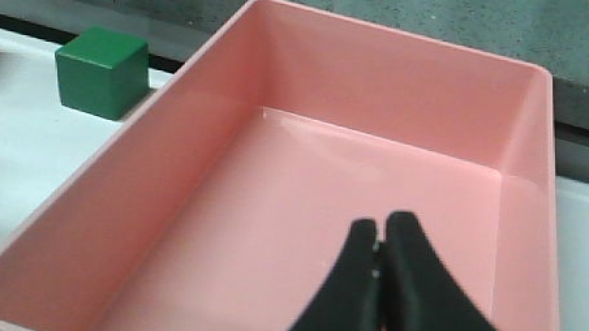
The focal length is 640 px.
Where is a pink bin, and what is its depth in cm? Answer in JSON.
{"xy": [143, 289], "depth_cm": 37.9}
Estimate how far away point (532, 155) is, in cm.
44.8
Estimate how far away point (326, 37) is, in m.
0.507
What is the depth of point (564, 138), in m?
0.540
